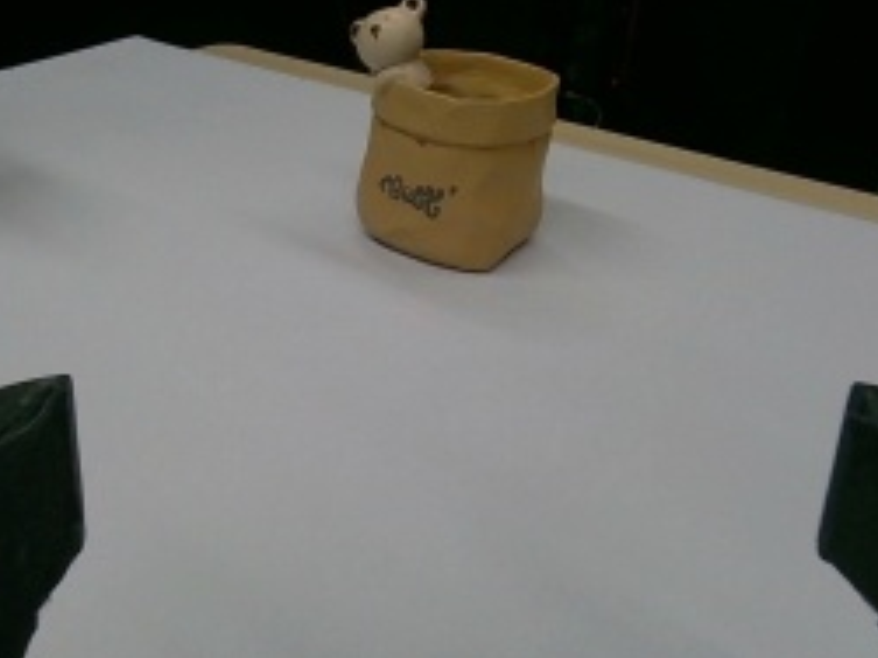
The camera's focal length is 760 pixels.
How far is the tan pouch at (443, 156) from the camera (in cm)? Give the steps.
Real size ≈ 7.5 cm
Endpoints: (368, 144), (541, 172)
Size in the image = √((541 − 368)² + (172 − 144)²) = 175 px
Depth = focal length × real size ÷ size in the image = 760 × 7.5 ÷ 175 = 32.6 cm
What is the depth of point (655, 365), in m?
0.28
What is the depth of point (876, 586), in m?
0.08
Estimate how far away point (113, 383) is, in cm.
27.3
